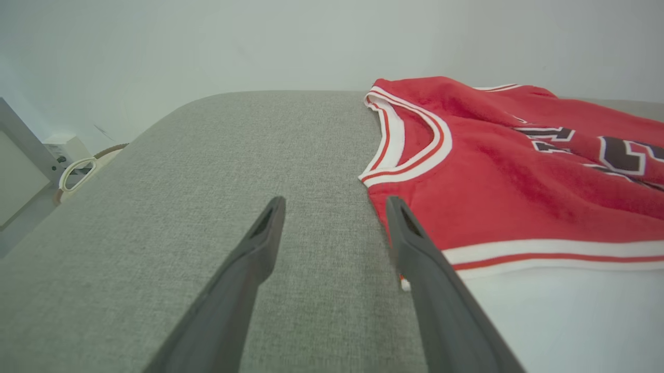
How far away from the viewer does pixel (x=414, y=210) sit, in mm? The range from the camera to pixel (x=414, y=210) is 152 millimeters.
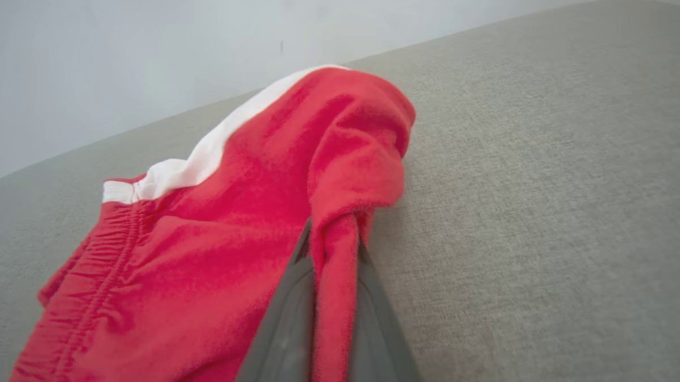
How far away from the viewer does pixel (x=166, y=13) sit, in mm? The range from the camera to pixel (x=166, y=13) is 417 millimeters.
